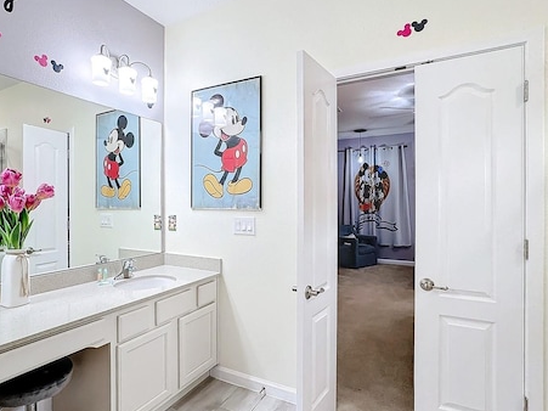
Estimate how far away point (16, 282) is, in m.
1.688
